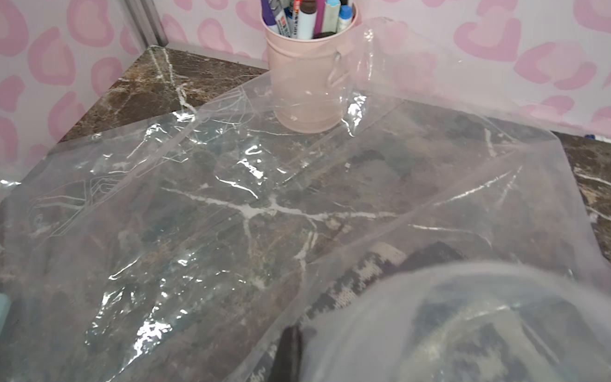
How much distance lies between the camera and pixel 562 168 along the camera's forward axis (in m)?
0.34

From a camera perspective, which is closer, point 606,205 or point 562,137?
point 606,205

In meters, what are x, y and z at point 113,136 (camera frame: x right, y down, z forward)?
(-0.232, -0.063, 0.369)

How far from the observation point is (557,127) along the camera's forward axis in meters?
0.37

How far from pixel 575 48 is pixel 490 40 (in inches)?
3.20

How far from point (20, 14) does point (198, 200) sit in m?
0.28

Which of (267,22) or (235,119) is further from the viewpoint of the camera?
(235,119)

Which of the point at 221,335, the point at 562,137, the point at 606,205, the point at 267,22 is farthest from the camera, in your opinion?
the point at 562,137

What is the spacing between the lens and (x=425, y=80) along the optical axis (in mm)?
400

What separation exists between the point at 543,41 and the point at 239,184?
0.35 metres

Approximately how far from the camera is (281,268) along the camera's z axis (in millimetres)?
285

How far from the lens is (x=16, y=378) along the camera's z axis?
0.804 feet

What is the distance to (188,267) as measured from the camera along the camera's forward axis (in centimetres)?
28.7

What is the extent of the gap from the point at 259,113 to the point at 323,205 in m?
0.14

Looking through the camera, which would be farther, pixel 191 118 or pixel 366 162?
pixel 191 118

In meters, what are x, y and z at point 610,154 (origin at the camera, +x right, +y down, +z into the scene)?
(0.332, -0.038, 0.342)

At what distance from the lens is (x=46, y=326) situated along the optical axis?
263 millimetres

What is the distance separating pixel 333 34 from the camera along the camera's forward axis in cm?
28.0

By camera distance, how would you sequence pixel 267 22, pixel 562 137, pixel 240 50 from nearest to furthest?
pixel 267 22 < pixel 562 137 < pixel 240 50

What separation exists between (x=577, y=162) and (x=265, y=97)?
14.11 inches

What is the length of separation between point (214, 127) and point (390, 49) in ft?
0.78

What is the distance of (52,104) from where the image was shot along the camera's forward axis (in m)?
0.39

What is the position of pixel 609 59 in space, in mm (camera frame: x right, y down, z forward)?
(316, -129, 320)
